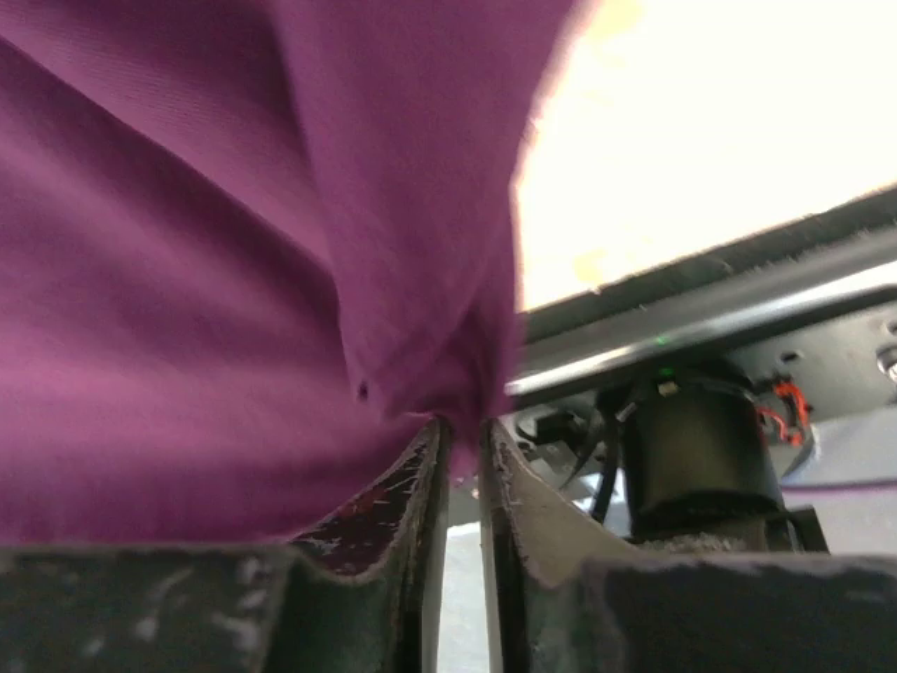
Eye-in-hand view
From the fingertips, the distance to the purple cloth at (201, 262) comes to 11 cm.
